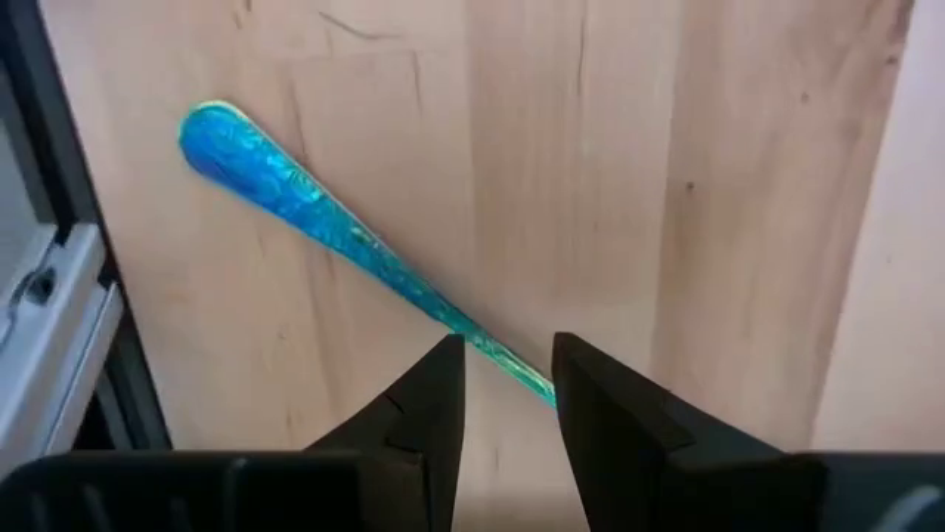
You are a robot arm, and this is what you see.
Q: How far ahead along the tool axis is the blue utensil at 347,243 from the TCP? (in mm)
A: 16 millimetres.
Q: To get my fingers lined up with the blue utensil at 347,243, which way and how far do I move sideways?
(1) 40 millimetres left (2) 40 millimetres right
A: (1) 40 millimetres left
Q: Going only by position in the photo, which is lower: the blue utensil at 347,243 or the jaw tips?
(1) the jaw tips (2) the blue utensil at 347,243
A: (1) the jaw tips
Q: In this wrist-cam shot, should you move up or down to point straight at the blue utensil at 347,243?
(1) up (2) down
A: (1) up
